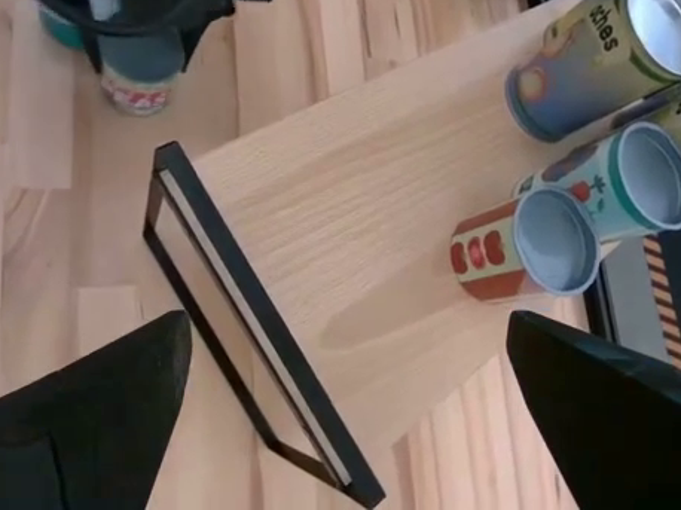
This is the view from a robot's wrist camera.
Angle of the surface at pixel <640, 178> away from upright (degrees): 85 deg
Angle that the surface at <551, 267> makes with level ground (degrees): 8 deg
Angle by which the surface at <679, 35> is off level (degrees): 1 deg
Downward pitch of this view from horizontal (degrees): 64 deg
